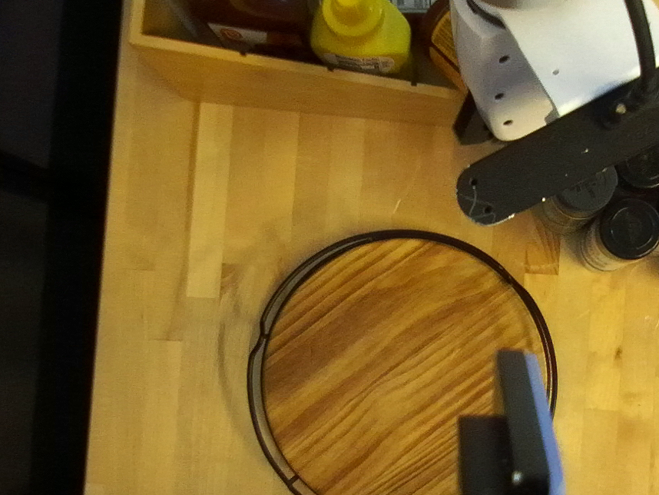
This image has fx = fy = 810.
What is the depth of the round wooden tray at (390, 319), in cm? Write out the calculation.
True span: about 24.5 cm
Edge pixels: (286, 484), (494, 260)
Apparent span = sqrt((494 - 286)^2 + (484 - 260)^2) = 306 px
Depth = focal length * true span / apparent span = 810 * 24.5 / 306 = 64.9 cm
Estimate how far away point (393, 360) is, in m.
0.647
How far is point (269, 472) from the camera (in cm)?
67.2
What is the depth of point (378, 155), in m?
0.678
